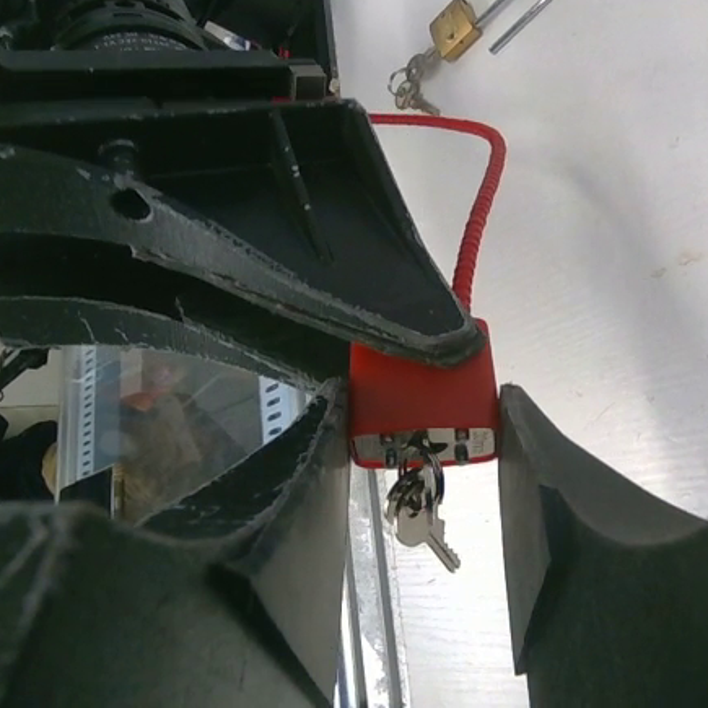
Let me know the depth of the red lock at <402, 399>.
A: 9.7 cm
B: 13.7 cm
Answer: B
Grasp planning: width of the brass padlock at <456, 31>?
A: 6.0 cm
B: 12.2 cm
C: 3.0 cm
Answer: C
In this picture, how far from the camera is the brass padlock at <456, 31>?
A: 9.5 cm
B: 37.2 cm
C: 18.8 cm
D: 73.9 cm
Answer: B
